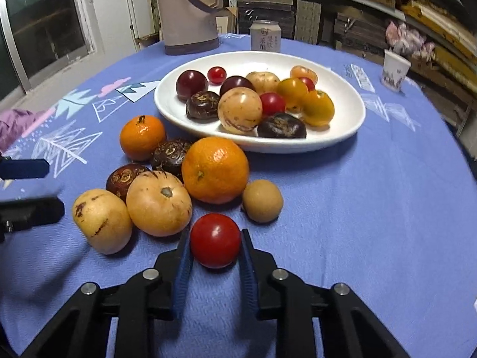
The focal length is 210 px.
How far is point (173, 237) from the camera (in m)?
0.140
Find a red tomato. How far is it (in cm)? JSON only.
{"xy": [214, 243], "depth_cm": 10.1}
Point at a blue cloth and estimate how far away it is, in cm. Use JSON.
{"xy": [350, 225], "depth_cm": 12.9}
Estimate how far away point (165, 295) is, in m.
0.070
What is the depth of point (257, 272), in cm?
8.2
